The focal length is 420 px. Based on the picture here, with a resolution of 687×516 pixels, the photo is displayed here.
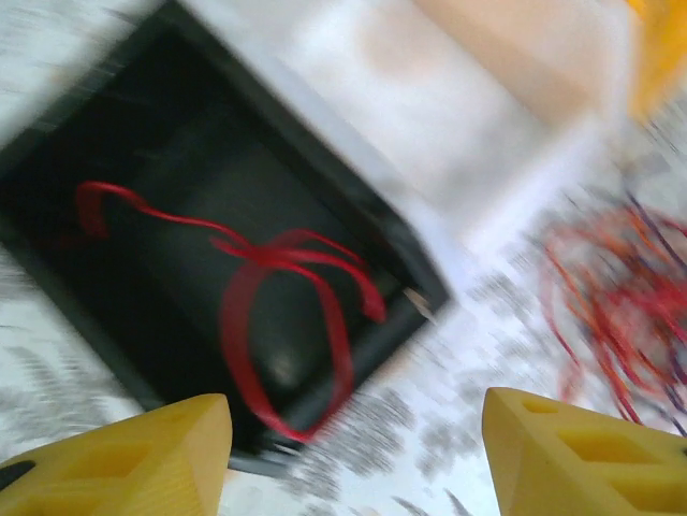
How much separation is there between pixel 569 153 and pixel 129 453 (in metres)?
0.207

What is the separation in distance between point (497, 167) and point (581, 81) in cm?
5.8

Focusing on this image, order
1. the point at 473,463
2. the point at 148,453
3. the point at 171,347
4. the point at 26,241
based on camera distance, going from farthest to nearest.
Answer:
the point at 473,463, the point at 171,347, the point at 26,241, the point at 148,453

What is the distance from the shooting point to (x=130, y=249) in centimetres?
23.1

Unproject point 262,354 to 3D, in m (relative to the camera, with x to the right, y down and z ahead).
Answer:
(-0.046, 0.052, 0.227)

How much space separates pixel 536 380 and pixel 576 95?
0.148 meters

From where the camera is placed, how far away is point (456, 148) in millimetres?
235

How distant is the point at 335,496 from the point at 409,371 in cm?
7.8

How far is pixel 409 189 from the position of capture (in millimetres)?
156

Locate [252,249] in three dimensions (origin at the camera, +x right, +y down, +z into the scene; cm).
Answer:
(-5.2, -0.5, 23.2)

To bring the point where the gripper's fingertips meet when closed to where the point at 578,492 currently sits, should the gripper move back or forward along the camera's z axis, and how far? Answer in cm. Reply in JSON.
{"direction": "back", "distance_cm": 3.7}

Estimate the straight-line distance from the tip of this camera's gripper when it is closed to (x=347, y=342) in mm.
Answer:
97

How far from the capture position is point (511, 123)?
23.5 cm

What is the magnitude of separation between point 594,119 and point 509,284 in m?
0.091

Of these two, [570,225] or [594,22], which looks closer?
[594,22]

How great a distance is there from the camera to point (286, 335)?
0.746ft

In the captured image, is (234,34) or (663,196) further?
(663,196)

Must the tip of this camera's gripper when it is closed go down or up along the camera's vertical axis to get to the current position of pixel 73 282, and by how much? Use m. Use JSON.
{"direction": "up", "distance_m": 0.025}

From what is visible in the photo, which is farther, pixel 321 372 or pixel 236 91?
pixel 321 372

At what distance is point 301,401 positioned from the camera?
18.6 centimetres

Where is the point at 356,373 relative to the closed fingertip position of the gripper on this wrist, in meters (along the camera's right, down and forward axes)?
(0.003, 0.017, 0.094)

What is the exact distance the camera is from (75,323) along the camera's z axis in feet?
0.515

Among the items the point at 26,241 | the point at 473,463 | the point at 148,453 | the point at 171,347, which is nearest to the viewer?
the point at 148,453

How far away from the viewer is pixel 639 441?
67mm

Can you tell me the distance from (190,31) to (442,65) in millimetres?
140

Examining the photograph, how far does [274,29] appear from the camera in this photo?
9.55 inches

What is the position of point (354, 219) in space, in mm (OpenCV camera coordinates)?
(3, -17, 185)
